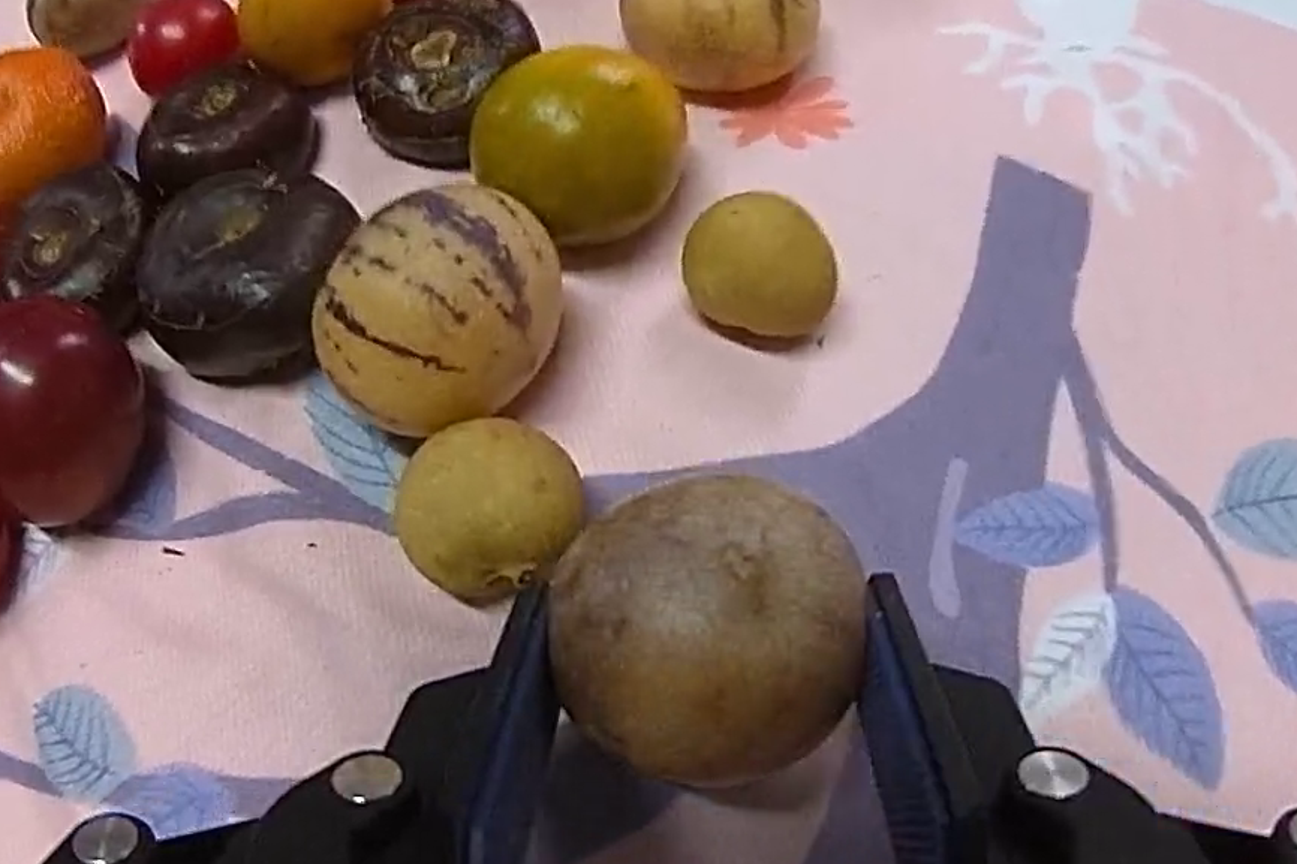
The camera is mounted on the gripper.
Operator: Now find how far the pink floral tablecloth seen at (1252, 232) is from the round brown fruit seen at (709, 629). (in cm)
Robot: 16.8
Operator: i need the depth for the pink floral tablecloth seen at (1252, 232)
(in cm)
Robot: 19.0
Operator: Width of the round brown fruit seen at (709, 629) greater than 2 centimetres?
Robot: Yes
